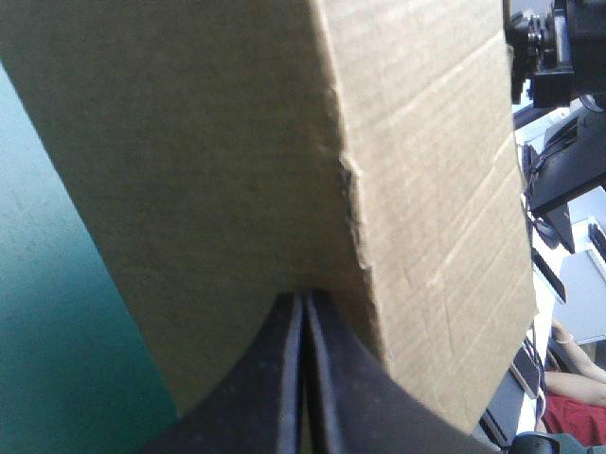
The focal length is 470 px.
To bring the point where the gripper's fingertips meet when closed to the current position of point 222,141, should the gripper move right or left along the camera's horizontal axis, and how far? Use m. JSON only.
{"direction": "left", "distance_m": 0.020}

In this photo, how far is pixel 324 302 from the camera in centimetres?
10.8

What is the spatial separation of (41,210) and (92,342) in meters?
0.106

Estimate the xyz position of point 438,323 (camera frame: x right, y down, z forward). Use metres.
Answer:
(0.043, 0.037, 0.146)

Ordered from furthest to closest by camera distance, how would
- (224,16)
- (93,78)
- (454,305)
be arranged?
(454,305) → (93,78) → (224,16)

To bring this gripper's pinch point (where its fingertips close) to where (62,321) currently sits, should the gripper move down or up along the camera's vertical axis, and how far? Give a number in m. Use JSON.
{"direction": "down", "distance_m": 0.050}

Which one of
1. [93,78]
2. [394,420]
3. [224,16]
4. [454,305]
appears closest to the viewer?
[394,420]

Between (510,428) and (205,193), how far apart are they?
646mm

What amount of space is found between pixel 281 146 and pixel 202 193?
0.030m

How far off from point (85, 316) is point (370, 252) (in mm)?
291

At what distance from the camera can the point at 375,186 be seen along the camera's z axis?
0.372ft

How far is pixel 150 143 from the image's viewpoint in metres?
0.126

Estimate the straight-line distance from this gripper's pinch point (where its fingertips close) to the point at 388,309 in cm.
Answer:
2.2

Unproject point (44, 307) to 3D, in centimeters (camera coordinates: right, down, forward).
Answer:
(-17.4, 7.1, 32.3)

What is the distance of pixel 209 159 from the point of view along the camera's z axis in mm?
118

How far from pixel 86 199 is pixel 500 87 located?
0.496 feet

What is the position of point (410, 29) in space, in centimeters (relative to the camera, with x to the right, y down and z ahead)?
(2.9, -4.5, 12.2)

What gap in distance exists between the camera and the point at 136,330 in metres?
0.358

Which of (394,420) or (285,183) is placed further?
(285,183)

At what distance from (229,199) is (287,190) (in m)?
0.018

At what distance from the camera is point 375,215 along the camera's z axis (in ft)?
0.374

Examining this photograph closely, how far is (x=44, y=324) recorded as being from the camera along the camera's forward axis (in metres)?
0.318

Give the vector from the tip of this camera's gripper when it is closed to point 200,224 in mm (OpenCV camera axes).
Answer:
(-29, -26, 10)

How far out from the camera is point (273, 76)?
3.99 inches

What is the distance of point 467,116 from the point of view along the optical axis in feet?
0.505

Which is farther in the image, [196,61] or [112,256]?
[112,256]
